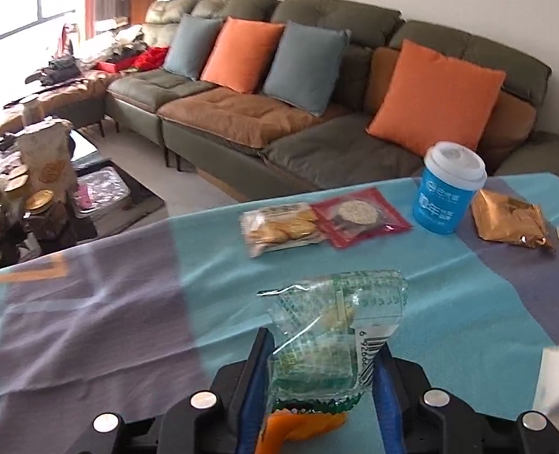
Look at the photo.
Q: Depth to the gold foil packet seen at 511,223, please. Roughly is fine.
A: 11 in
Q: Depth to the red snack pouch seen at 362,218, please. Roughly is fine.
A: 11 in
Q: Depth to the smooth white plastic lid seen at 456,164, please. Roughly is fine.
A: 10 in
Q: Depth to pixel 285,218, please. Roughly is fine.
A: 11 in
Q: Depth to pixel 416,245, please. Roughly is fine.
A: 11 in
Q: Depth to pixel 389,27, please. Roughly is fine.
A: 50 in
